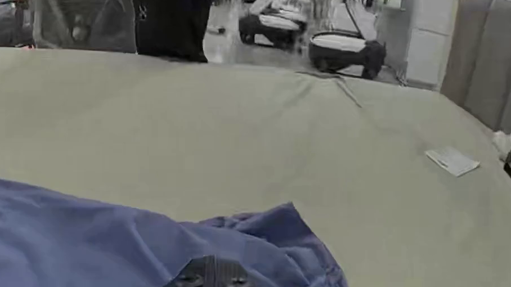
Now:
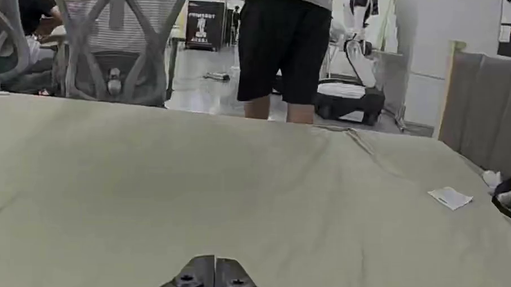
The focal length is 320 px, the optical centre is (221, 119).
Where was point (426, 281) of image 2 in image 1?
[411, 279]
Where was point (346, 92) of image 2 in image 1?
[345, 44]
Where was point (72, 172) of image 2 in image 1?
out of view
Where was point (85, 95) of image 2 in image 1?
[51, 45]
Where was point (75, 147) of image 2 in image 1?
[11, 96]
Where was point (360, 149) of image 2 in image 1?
[347, 97]
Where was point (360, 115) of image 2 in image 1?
[359, 69]
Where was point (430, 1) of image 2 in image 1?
out of view
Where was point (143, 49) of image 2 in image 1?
out of view
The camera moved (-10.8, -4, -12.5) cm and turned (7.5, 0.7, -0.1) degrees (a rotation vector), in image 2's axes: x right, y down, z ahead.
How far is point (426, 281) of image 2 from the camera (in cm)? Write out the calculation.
In image 1: (411, 279)
Lens distortion: too large to triangulate
Estimated depth ≈ 36.2 cm
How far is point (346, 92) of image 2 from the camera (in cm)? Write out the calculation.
In image 1: (345, 44)
Lens distortion: too large to triangulate
Estimated depth ≈ 286.9 cm
